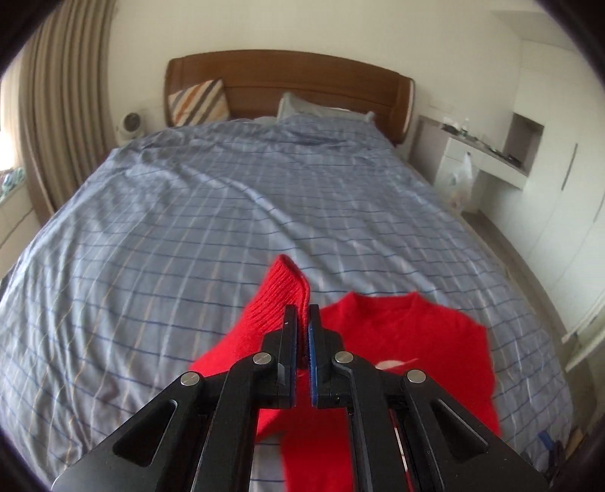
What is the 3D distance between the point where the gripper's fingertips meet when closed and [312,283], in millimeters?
283

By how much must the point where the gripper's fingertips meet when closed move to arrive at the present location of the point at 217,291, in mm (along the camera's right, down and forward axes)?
(-136, 33, 239)

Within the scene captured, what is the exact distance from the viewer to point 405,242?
54.6 cm

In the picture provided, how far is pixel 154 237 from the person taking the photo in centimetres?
44.7

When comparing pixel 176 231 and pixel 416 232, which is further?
pixel 416 232

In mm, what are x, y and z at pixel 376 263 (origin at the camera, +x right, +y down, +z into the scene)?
(158, 27, 462)

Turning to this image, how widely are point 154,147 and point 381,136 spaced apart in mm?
1240

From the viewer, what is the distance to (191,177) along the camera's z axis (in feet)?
2.244

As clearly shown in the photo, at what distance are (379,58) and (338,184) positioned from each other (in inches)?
52.11

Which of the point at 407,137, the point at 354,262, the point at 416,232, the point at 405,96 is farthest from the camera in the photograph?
the point at 407,137

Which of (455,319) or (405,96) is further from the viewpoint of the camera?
(405,96)

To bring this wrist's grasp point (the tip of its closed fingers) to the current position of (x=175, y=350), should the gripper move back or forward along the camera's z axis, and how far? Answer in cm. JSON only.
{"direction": "forward", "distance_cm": 14.6}

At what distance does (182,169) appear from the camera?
721 millimetres

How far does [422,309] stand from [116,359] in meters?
0.512

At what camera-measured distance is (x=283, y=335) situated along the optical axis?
3.36 inches

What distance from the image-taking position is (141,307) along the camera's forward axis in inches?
12.30

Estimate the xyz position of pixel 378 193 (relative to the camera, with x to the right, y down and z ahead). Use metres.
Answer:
(0.269, -0.194, 0.750)

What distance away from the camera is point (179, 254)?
0.423 meters

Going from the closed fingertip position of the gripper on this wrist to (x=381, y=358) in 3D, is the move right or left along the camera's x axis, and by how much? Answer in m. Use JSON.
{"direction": "right", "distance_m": 0.123}

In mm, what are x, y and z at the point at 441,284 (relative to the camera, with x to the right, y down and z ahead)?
(306, 74, 435)

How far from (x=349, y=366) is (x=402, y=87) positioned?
1855 millimetres

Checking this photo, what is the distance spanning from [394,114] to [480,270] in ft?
4.618

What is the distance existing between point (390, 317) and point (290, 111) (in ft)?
4.169

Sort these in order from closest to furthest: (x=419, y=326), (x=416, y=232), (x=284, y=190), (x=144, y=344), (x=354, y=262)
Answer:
(x=144, y=344) < (x=419, y=326) < (x=354, y=262) < (x=416, y=232) < (x=284, y=190)

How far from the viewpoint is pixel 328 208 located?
24.84 inches

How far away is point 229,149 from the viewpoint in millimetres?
904
